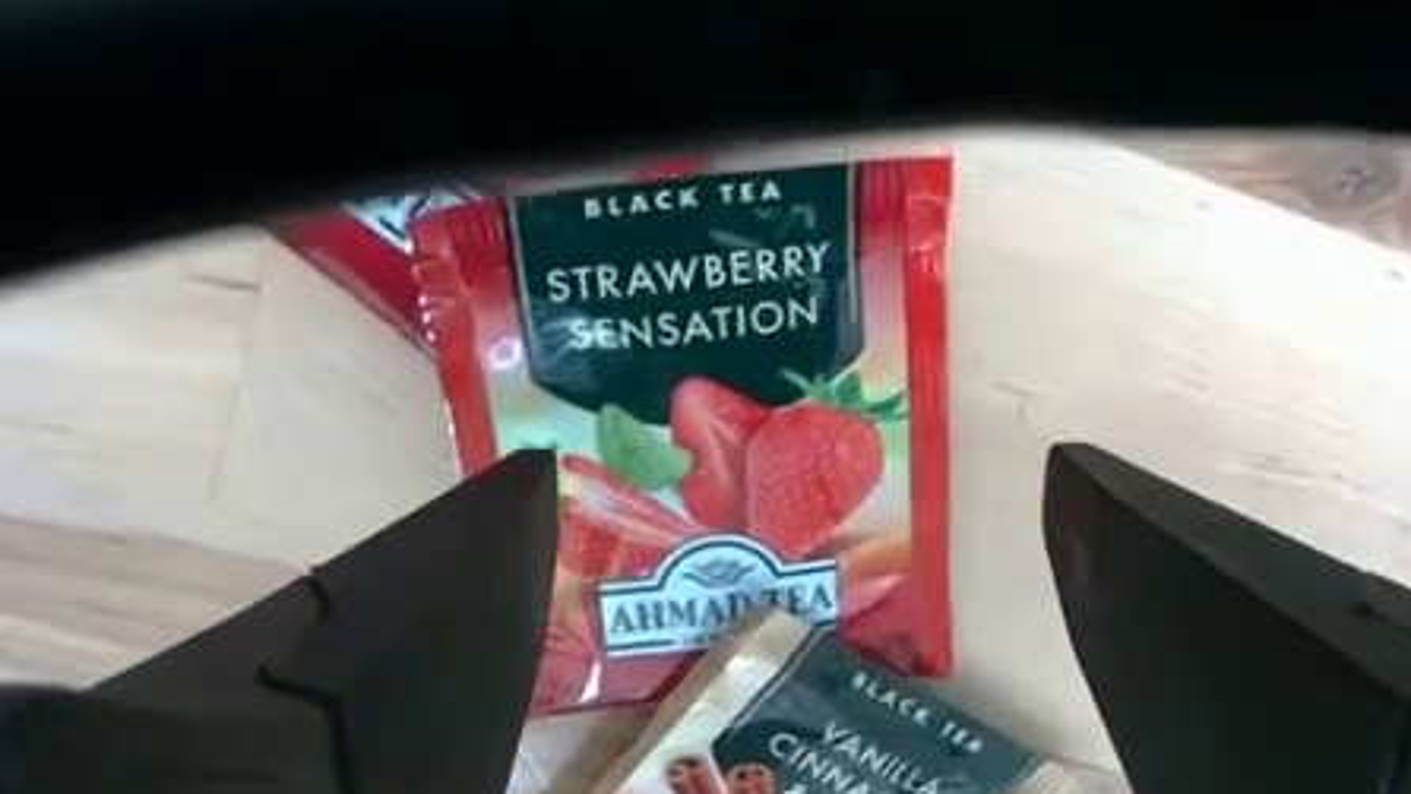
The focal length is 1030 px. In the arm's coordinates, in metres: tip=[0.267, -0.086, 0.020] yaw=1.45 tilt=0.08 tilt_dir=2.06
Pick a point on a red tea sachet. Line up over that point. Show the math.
Red tea sachet: pixel (726, 387)
Going straight down, the gripper lands at: (775, 392)
Offset right in the image ≈ -0.006 m
Offset up in the image ≈ 0.000 m
Image right, in the arm's axes = (cos(yaw), sin(yaw)) = (cos(1.45), sin(1.45)) = (0.121, 0.993)
Image up, in the arm's axes = (-sin(yaw), cos(yaw)) = (-0.993, 0.121)
Move = offset right × image right + offset up × image up = -0.006 × (0.121, 0.993) + 0.000 × (-0.993, 0.121) = (-0.001, -0.006) m
Target = tip + move = (0.267, -0.086) + (-0.001, -0.006) = (0.266, -0.092) m
Length of the move = √((-0.001)² + (-0.006)²) = 0.006 m
Lined up to begin with (within 0.02 m)? 0.006 < 0.02, so yes
